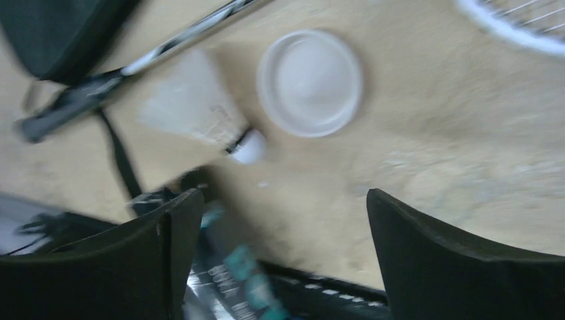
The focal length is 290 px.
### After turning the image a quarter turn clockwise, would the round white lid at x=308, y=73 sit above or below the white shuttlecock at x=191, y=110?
below

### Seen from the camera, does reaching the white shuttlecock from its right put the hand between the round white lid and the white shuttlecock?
yes

